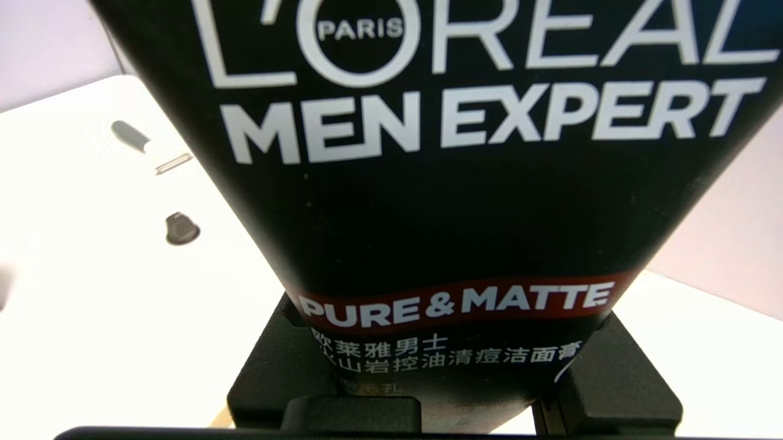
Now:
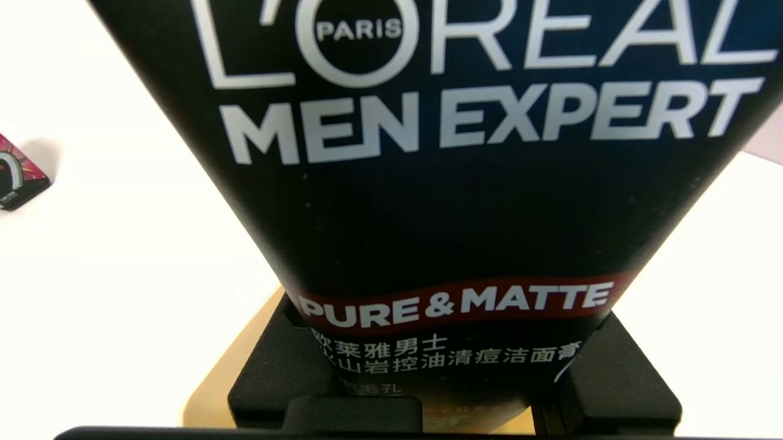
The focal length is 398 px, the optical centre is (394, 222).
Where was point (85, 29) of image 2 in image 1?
[53, 155]
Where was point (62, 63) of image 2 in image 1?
[27, 188]
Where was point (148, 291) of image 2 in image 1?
[95, 412]
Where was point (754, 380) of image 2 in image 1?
out of view
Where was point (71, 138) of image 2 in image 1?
[29, 261]
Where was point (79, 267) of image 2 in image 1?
[24, 393]
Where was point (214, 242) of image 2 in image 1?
[164, 359]
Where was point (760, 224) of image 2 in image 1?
[633, 318]
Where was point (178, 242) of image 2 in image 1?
[130, 361]
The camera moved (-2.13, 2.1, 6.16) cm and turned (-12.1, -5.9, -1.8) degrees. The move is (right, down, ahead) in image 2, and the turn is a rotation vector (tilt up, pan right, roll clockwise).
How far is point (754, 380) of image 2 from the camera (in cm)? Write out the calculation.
In image 1: out of view, so can't triangulate
Depth ~ 25.1 cm
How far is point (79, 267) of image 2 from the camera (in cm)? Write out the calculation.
In image 1: (24, 393)
Lens distortion: small
With the camera's turn undone = (24, 393) rotated by (12.1, 5.9, 1.8) degrees = (109, 282)
Parallax in x = 109 - 79 = 30 px
Pixels from centre = 109 - 394 = -285 px
Depth = (focal length * move right - pixels from centre * move ahead) / parallax = (398 * (-2.13) - (-285) * 6.16) / 30 = (-847.74 - (-1755.6)) / 30 = 907.86 / 30 = 30.3 cm
